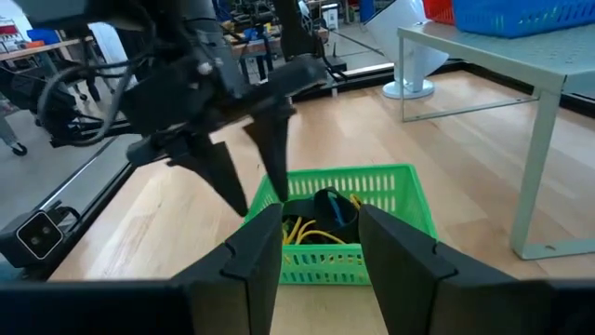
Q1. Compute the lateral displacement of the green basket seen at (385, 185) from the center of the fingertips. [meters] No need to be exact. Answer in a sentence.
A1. The side-to-side move that centers the gripper on the green basket seen at (385, 185) is 0.08 meters right.

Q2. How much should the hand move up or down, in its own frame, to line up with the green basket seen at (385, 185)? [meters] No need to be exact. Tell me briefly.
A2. Shift 0.07 meters down.

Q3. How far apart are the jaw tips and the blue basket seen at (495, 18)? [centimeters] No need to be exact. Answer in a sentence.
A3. From the end effector fingertips to the blue basket seen at (495, 18) it is 29 centimeters.

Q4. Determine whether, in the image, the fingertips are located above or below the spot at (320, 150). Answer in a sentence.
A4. In the image, the fingertips are below the spot at (320, 150).

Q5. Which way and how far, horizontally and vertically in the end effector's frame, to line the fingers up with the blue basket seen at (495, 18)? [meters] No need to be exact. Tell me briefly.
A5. Go 0.17 meters right and 0.09 meters up.

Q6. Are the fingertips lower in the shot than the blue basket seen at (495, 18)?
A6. Yes.

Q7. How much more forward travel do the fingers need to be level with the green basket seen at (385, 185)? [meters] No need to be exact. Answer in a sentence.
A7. Measured along the approach axis, the fingertips are short of the green basket seen at (385, 185) by 0.18 meters.

